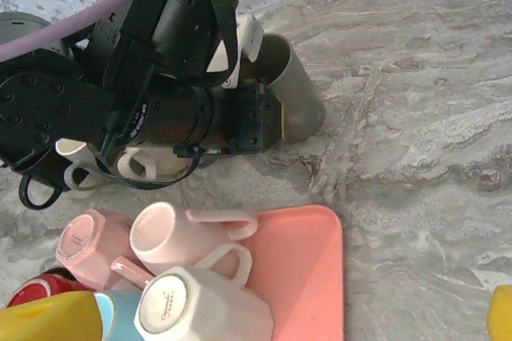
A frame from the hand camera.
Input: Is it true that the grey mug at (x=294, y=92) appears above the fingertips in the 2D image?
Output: Yes.
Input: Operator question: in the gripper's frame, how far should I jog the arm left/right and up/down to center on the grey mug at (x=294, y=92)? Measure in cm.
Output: 0.5 cm right, 4.9 cm down.
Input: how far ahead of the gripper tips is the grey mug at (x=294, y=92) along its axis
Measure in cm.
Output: 35.7 cm.
